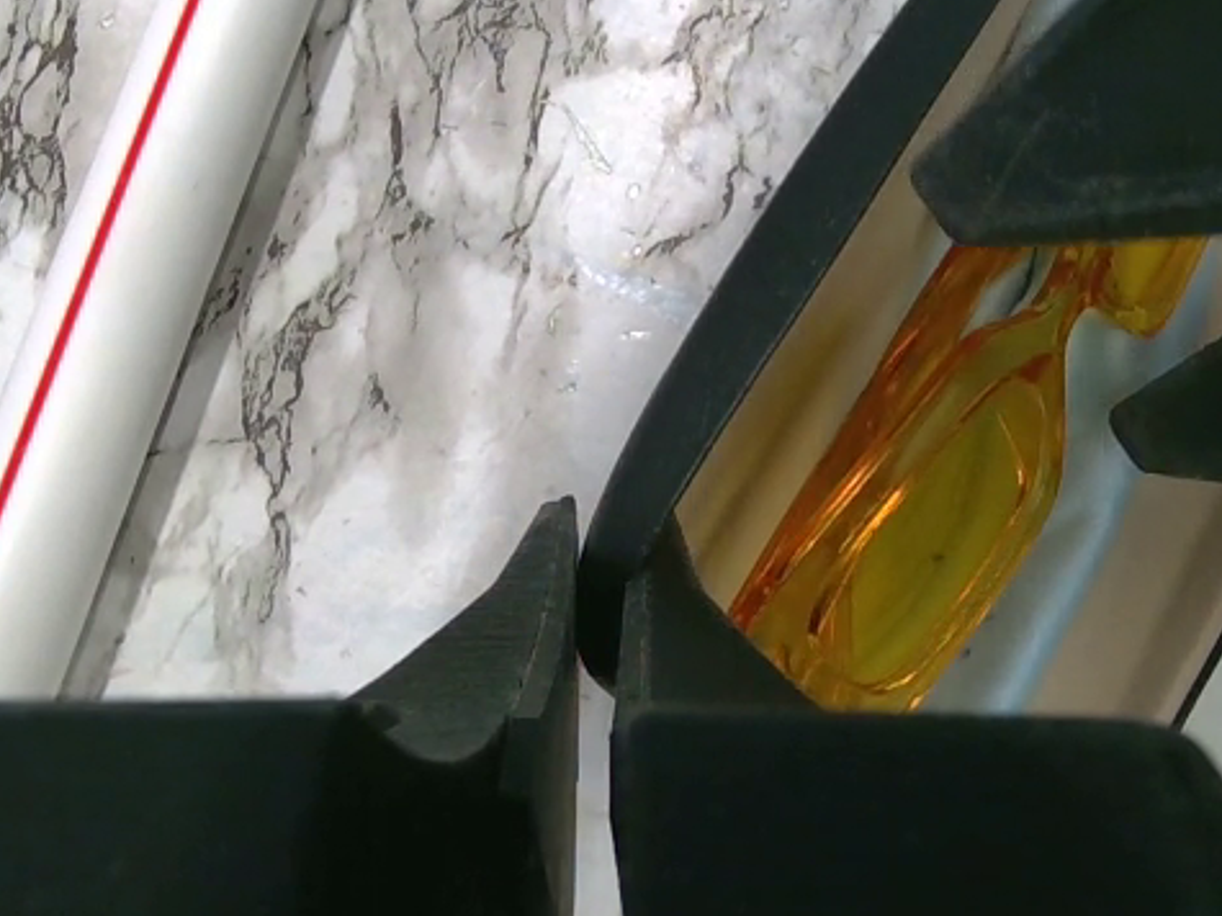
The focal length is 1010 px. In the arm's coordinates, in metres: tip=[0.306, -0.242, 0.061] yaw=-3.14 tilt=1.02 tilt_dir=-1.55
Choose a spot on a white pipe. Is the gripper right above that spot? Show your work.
White pipe: at (60, 467)
Where the gripper would land: (631, 536)
Error right in the picture ≈ -0.095 m
Error up in the picture ≈ 0.010 m
Picture right, in the arm's axes = (cos(yaw), sin(yaw)) = (cos(-3.14), sin(-3.14)) = (-1.000, -0.002)
Picture up, in the arm's axes = (-sin(yaw), cos(yaw)) = (0.002, -1.000)
Move = error right × picture right + error up × picture up = -0.095 × (-1.000, -0.002) + 0.010 × (0.002, -1.000) = (0.095, -0.010) m
New position = tip + move = (0.306, -0.242) + (0.095, -0.010) = (0.401, -0.252) m
Length of the move = √(0.095² + (-0.010)²) = 0.096 m
Lined up (within 0.02 m)? 0.096 ≥ 0.02, so no
